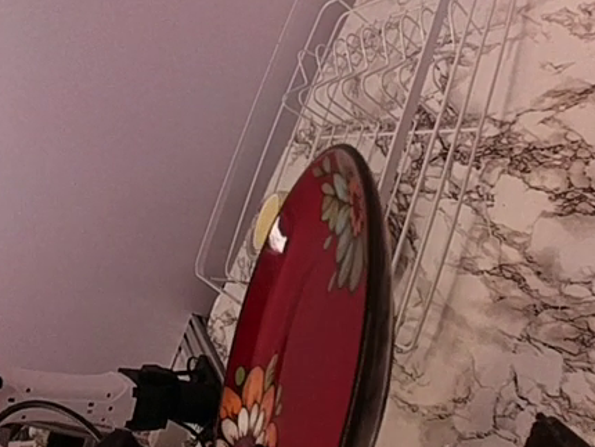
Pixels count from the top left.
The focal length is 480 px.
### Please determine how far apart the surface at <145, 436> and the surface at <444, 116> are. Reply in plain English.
Estimated: 0.791 metres.

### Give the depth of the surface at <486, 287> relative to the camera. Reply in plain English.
Its depth is about 0.351 metres.

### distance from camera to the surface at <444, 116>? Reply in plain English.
I'd say 0.454 metres.

